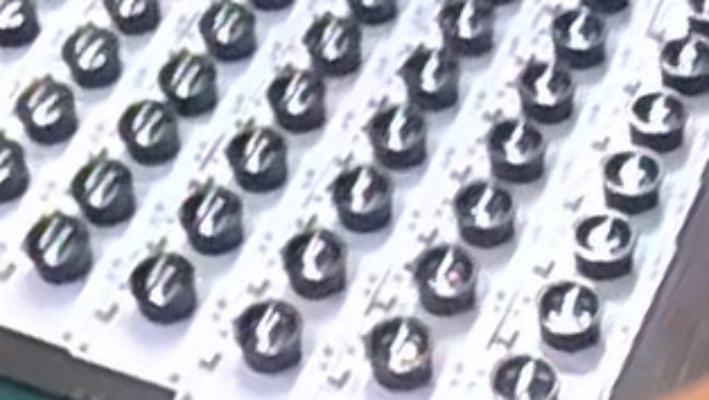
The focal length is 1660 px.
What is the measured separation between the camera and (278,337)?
556mm

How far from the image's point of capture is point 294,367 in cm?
55.6

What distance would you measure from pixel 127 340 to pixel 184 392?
3.1 cm

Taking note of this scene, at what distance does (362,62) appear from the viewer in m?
0.656

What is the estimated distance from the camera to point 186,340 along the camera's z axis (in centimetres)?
57.3

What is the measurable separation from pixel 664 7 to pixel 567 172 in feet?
0.316

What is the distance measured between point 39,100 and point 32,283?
0.085 m

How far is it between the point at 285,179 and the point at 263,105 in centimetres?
4.0

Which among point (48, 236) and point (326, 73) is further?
point (326, 73)

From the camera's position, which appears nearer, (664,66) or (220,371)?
(220,371)

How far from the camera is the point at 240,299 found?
581 millimetres

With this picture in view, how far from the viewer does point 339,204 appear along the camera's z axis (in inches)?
23.36

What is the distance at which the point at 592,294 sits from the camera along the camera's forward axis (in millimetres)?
560

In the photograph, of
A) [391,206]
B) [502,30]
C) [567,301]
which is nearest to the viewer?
[567,301]

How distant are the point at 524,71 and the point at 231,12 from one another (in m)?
0.123

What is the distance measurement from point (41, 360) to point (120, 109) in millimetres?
120

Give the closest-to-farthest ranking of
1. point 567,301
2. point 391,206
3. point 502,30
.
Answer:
point 567,301 → point 391,206 → point 502,30

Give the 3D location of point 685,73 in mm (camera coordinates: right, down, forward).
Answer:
(125, -48, 625)

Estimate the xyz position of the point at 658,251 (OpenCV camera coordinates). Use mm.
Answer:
(107, 18, 580)

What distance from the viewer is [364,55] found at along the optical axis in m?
0.657

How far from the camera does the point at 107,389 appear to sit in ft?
1.844

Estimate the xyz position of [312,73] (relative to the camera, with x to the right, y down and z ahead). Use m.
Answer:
(-0.016, -0.049, 0.644)
